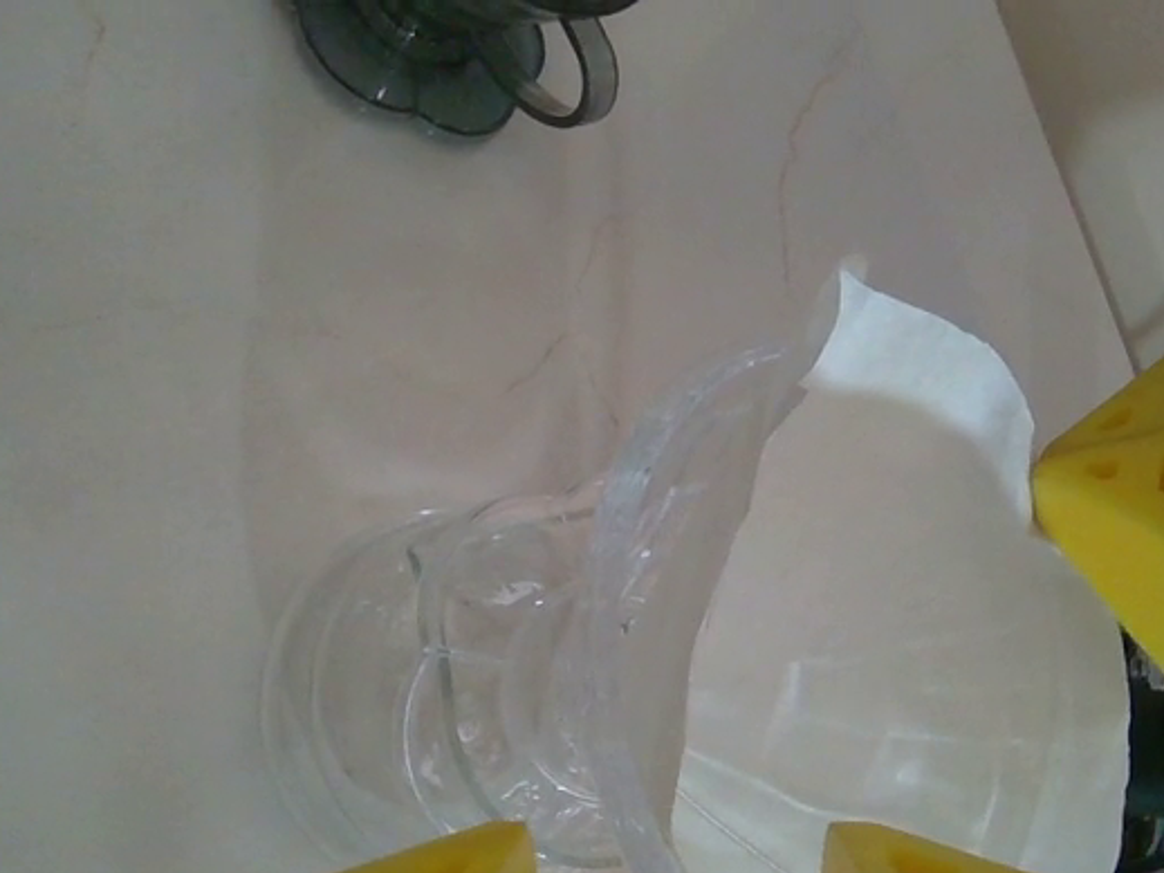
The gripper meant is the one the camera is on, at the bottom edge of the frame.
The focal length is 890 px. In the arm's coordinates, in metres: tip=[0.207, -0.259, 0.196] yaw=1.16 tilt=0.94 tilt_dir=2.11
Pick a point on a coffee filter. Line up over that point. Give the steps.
Coffee filter: pixel (913, 651)
Spot straight below the gripper: (624, 859)
Gap right in the image ≈ 0.069 m
Gap up in the image ≈ 0.030 m
Image right, in the arm's axes = (cos(yaw), sin(yaw)) = (cos(1.16), sin(1.16)) = (0.399, 0.917)
Image up, in the arm's axes = (-sin(yaw), cos(yaw)) = (-0.917, 0.399)
Move = gap right × image right + gap up × image up = 0.069 × (0.399, 0.917) + 0.030 × (-0.917, 0.399) = (0.000, 0.075) m
Target = tip + move = (0.207, -0.259) + (0.000, 0.075) = (0.207, -0.184) m
Distance to move = √(0.000² + 0.075²) = 0.075 m
Lined up before the move (within 0.02 m)? 0.075 ≥ 0.02, so no
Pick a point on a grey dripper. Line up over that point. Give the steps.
Grey dripper: pixel (451, 59)
Spot straight below the gripper: (624, 859)
Gap right in the image ≈ 0.030 m, after correcting for the viewing angle (in raw pixels, the point is left of the landing spot)
Gap up in the image ≈ 0.241 m
Image right, in the arm's axes = (cos(yaw), sin(yaw)) = (cos(1.16), sin(1.16)) = (0.399, 0.917)
Image up, in the arm's axes = (-sin(yaw), cos(yaw)) = (-0.917, 0.399)
Move = gap right × image right + gap up × image up = 0.030 × (0.399, 0.917) + 0.241 × (-0.917, 0.399) = (-0.209, 0.124) m
Target = tip + move = (0.207, -0.259) + (-0.209, 0.124) = (-0.002, -0.135) m
Distance to move = √((-0.209)² + 0.124²) = 0.243 m
Lined up before the move (within 0.02 m)? 0.243 ≥ 0.02, so no
